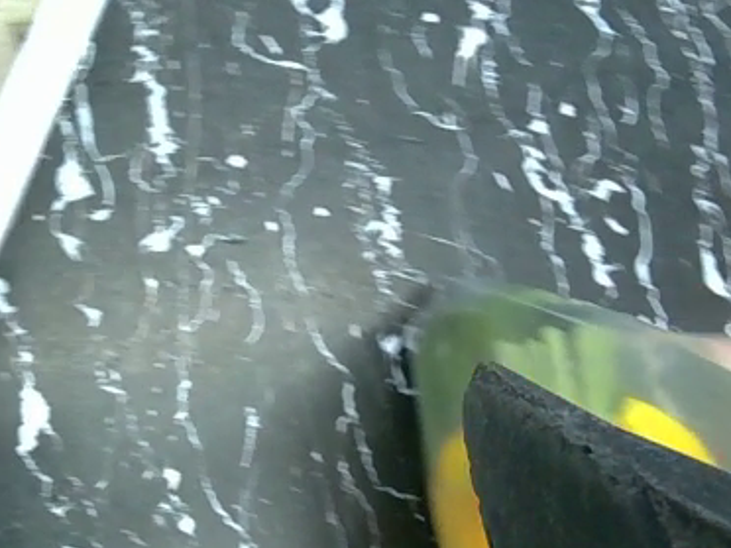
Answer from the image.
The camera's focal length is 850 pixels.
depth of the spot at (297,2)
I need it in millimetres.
~437 millimetres
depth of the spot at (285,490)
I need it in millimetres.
~398 millimetres
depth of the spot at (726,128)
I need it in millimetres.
~522 millimetres
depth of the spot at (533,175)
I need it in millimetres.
~472 millimetres
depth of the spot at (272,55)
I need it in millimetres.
~427 millimetres
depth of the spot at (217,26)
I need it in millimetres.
~419 millimetres
